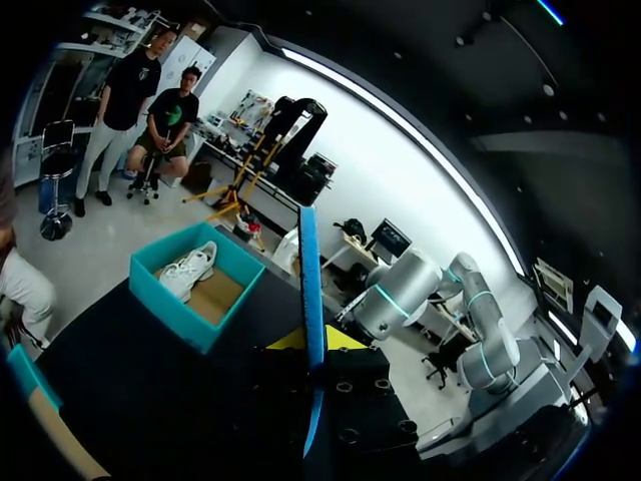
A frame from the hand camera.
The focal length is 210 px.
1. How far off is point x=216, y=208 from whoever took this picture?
Close to 268.4 cm.
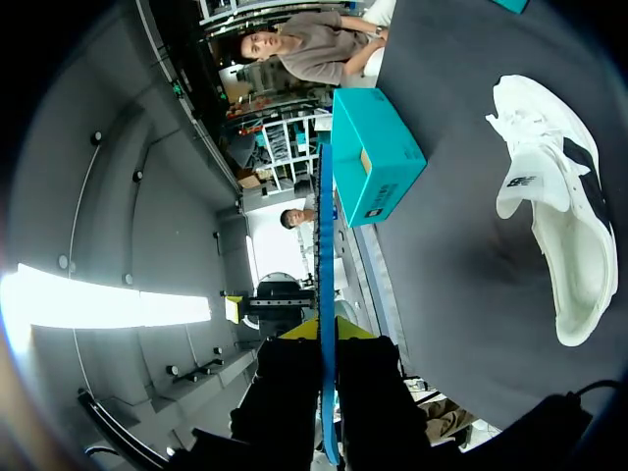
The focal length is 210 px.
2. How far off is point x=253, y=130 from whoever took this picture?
Close to 283.5 cm.
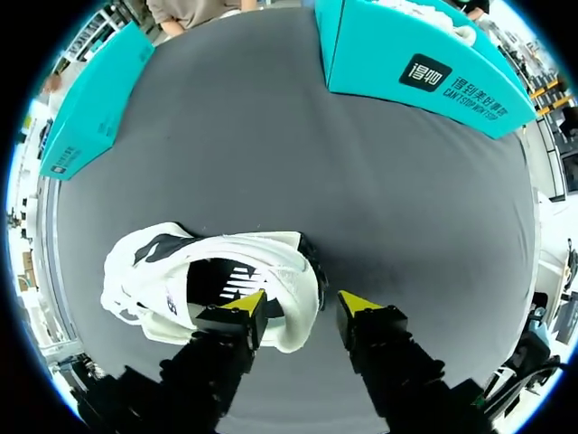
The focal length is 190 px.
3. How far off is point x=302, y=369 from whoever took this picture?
Close to 19.4 cm.
